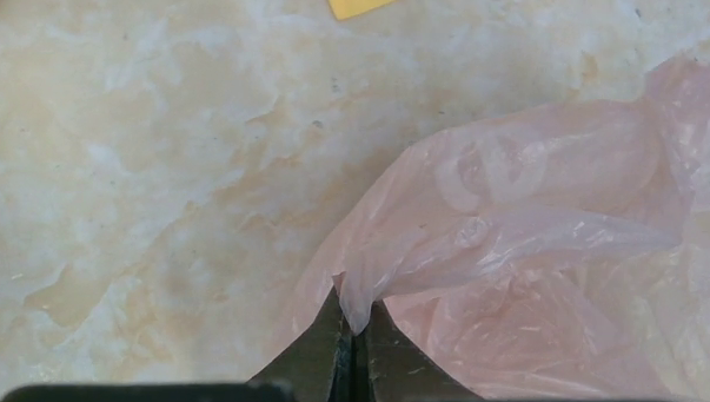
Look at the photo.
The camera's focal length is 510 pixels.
So is point (x=606, y=5) further from the camera than 30 cm, would you say? Return a boolean.
True

Estimate depth: point (x=112, y=182). Tell me briefly.
Estimated at 27.6 cm.

camera distance: point (x=380, y=353) less than point (x=39, y=156)? Return a boolean.
True

What's the camera depth reading for point (x=37, y=349)? Tell me briefly.
Depth: 26.0 cm.

Point (x=691, y=4) — depth? Tell me briefly.
About 36.9 cm from the camera.

Give the depth of point (x=10, y=346) relative to the camera. Tell me briefly.
Maybe 25.8 cm.

